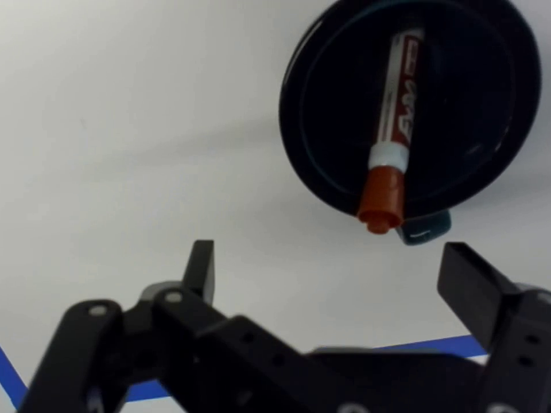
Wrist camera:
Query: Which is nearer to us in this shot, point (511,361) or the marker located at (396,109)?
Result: point (511,361)
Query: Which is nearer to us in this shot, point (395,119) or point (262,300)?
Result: point (395,119)
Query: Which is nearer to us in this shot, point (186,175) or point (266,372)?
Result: point (266,372)
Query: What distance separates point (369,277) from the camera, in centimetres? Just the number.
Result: 32.1
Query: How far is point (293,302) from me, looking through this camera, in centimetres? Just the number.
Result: 33.3
